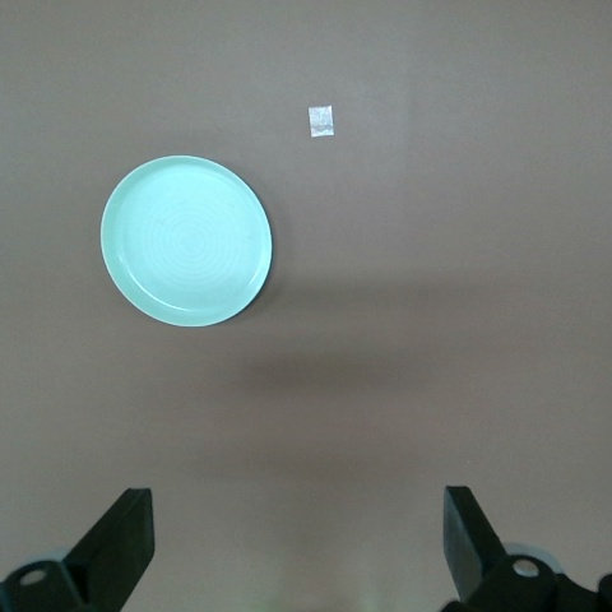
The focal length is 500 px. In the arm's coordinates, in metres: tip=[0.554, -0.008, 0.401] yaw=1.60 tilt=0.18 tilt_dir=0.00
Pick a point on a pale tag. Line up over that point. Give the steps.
Pale tag: pixel (323, 121)
Where the gripper would land: (322, 269)
Error right in the image ≈ 0.006 m
Error up in the image ≈ 0.157 m
Image right, in the arm's axes = (cos(yaw), sin(yaw)) = (cos(1.60), sin(1.60)) = (-0.029, 1.000)
Image up, in the arm's axes = (-sin(yaw), cos(yaw)) = (-1.000, -0.029)
Move = error right × image right + error up × image up = 0.006 × (-0.029, 1.000) + 0.157 × (-1.000, -0.029) = (-0.157, 0.001) m
Target = tip + move = (0.554, -0.008) + (-0.157, 0.001) = (0.397, -0.007) m
Length of the move = √((-0.157)² + 0.001²) = 0.157 m
Lined up to begin with (within 0.02 m)? 0.157 ≥ 0.02, so no
